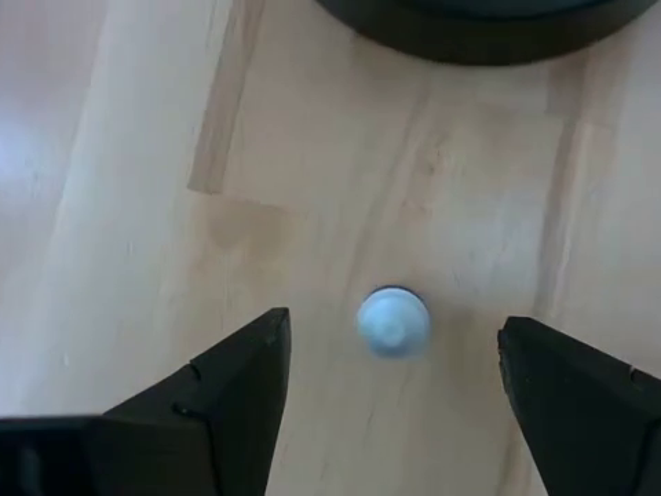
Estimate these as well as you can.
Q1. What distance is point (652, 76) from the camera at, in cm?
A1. ~13.0 cm

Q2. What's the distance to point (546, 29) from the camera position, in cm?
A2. ~11.6 cm

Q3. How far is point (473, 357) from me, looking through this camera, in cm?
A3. ~13.4 cm

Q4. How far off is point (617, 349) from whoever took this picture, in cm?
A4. ~12.8 cm

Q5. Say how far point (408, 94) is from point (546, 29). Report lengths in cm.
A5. ~4.3 cm

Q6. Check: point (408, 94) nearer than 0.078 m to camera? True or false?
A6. False

